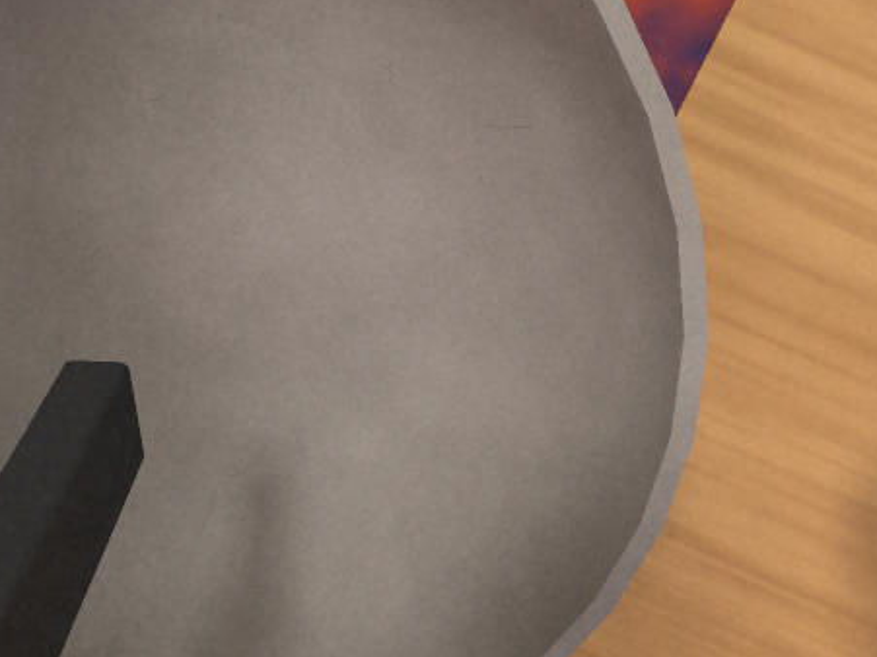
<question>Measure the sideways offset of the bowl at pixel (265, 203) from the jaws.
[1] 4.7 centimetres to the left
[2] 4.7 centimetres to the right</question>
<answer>[1] 4.7 centimetres to the left</answer>
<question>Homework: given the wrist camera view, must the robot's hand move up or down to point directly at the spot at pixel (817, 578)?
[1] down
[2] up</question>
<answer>[1] down</answer>
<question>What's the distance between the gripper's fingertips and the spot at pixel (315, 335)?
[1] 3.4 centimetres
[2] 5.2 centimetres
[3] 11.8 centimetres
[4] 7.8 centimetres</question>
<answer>[4] 7.8 centimetres</answer>
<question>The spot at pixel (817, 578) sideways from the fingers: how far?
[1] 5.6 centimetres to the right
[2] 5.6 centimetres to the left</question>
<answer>[1] 5.6 centimetres to the right</answer>
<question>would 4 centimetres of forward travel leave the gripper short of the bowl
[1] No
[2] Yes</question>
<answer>[2] Yes</answer>
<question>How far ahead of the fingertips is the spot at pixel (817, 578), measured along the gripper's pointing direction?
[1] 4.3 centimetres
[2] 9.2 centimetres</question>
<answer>[1] 4.3 centimetres</answer>
